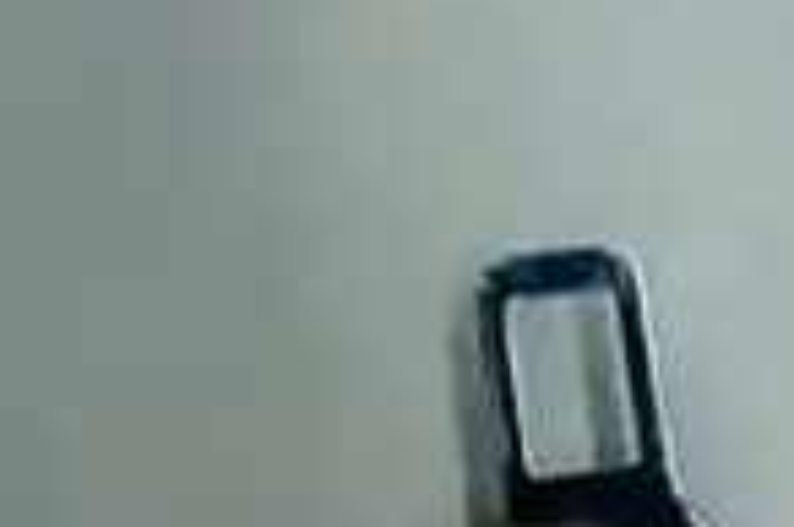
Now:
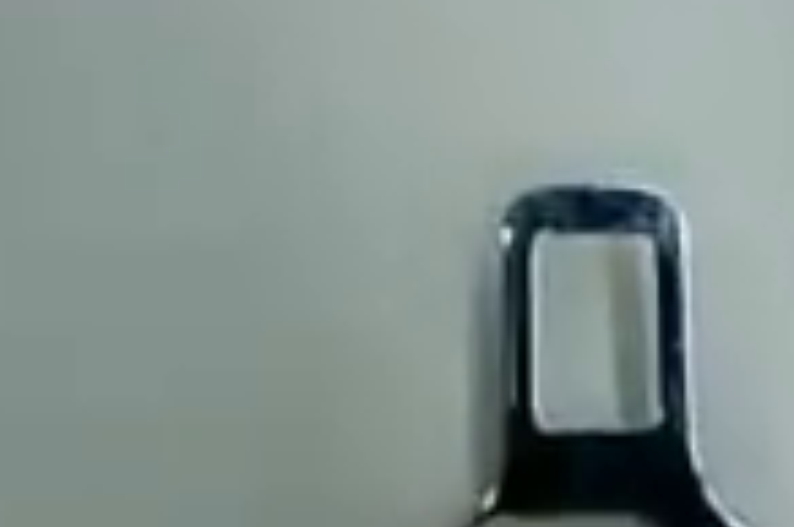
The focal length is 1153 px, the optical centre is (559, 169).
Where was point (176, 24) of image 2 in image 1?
[289, 44]
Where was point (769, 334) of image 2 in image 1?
out of view
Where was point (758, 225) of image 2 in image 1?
out of view
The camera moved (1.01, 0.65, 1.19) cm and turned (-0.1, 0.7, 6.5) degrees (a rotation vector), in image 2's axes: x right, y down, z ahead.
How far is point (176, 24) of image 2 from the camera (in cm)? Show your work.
Same point in image 1: (289, 44)
Lens distortion: too large to triangulate
Depth: about 15.9 cm
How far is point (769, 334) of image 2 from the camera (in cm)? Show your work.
Same point in image 1: out of view, so can't triangulate
Depth: about 14.5 cm
